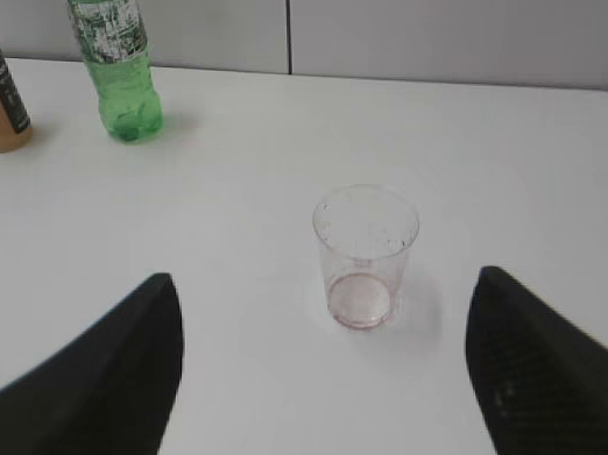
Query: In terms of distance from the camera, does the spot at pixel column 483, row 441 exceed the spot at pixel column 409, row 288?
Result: nope
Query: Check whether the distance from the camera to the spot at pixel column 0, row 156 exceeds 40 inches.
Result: nope
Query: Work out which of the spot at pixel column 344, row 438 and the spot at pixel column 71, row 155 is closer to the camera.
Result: the spot at pixel column 344, row 438
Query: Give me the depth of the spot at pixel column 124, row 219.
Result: 20.4 inches
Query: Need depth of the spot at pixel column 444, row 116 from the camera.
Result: 24.0 inches
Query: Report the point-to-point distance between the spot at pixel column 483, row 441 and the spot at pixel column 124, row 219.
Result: 13.5 inches
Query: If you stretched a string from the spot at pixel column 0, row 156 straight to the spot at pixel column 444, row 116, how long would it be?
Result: 17.9 inches
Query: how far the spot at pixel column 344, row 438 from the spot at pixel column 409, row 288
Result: 5.2 inches
